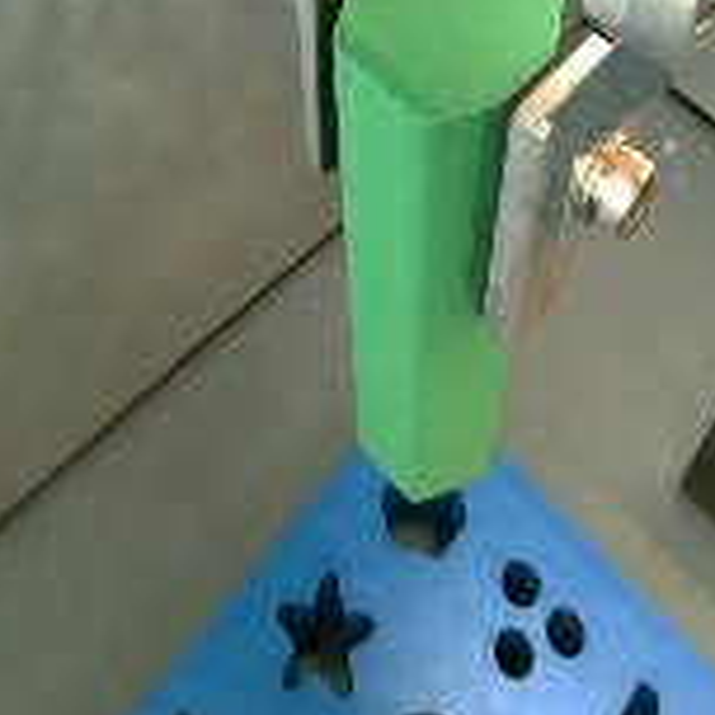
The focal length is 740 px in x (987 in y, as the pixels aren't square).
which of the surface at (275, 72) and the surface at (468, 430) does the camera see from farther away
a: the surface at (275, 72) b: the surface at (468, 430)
a
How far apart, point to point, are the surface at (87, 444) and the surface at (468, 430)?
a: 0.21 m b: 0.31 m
b
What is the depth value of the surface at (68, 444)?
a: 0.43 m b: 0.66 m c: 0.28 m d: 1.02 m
a
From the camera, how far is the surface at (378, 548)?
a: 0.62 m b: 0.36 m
b
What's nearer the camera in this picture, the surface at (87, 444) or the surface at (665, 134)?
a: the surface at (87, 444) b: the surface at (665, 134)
a
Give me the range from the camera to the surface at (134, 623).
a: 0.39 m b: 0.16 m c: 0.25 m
a
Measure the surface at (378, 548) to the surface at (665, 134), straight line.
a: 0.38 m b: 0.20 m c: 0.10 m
a
